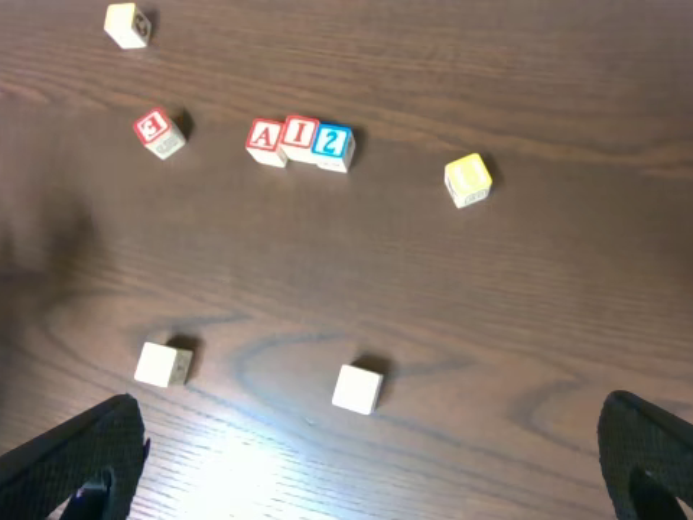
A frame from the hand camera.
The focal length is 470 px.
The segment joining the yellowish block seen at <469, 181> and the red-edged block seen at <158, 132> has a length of 29 centimeters.
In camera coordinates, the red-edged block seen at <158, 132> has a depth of 44 centimeters.
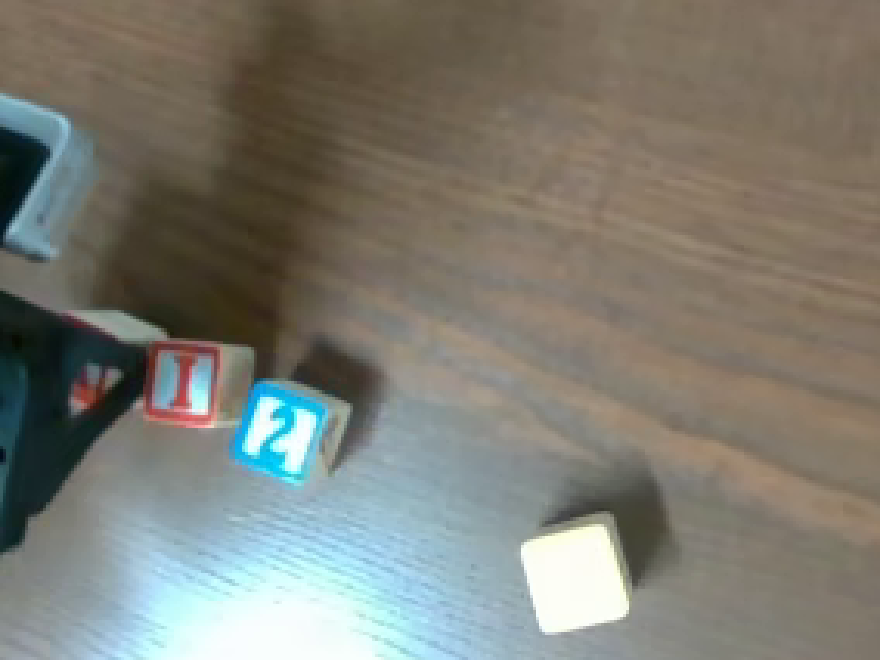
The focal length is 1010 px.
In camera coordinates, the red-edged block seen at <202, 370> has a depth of 37 centimeters.
